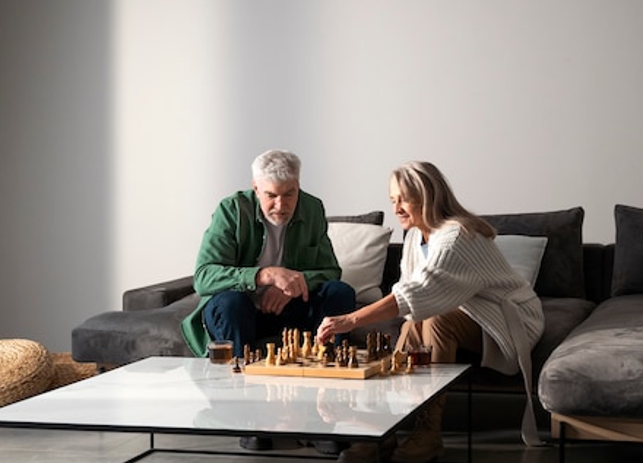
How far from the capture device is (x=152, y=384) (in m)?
3.32

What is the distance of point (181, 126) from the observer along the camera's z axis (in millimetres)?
5924

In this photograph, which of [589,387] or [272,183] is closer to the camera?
[589,387]

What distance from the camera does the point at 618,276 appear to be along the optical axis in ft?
15.9

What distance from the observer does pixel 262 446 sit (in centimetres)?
395

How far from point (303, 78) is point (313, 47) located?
0.15 meters

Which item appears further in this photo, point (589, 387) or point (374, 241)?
point (374, 241)

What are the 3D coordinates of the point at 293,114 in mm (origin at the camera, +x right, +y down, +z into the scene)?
(-133, -544, 5789)

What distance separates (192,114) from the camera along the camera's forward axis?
591 cm

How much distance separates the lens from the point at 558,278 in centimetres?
483

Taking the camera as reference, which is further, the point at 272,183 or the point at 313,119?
the point at 313,119

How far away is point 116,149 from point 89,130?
0.17 meters

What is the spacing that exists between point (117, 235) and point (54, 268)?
1.23 feet

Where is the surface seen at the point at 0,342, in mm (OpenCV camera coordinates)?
(-1328, 460, 5139)

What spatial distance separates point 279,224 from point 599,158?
6.26 feet

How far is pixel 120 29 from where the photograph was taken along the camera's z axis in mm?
6001

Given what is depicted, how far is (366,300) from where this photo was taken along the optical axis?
15.7 ft

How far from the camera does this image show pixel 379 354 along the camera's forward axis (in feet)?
11.5

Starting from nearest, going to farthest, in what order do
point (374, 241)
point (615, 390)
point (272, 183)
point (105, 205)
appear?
point (615, 390), point (272, 183), point (374, 241), point (105, 205)

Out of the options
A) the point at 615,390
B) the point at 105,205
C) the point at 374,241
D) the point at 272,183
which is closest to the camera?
the point at 615,390

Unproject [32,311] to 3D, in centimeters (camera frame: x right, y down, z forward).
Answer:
(-144, 40, 618)

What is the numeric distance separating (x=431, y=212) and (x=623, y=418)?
0.91 m

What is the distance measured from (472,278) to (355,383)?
0.65m
